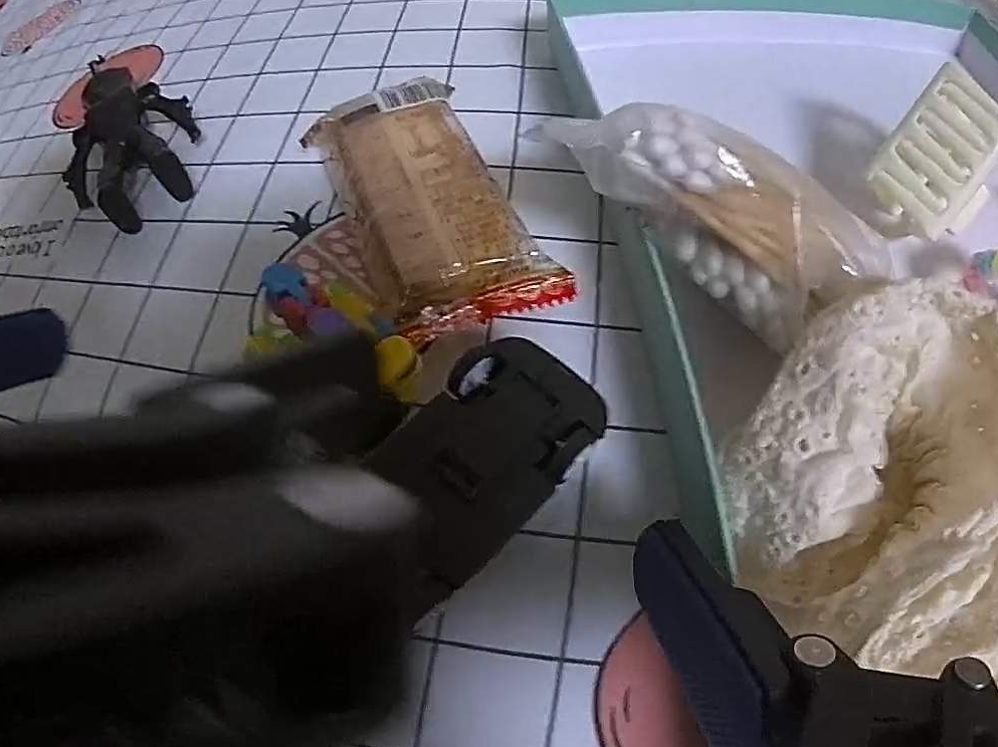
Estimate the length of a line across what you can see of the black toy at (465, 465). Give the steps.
Actual size ~ 3.4 cm
Endpoints: (412, 414), (525, 523)
Size in the image = sqrt((525 - 412)**2 + (523 - 414)**2) = 157 px
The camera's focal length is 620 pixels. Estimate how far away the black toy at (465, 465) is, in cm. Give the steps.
Depth = focal length * actual size / size in the image = 620 * 3.4 / 157 = 13.4 cm
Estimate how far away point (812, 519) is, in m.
0.092
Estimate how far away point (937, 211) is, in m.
0.126
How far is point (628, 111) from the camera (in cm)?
12.1
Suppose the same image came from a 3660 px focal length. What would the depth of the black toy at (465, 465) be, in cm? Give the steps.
Depth = focal length * actual size / size in the image = 3660 * 3.4 / 157 = 79.3 cm
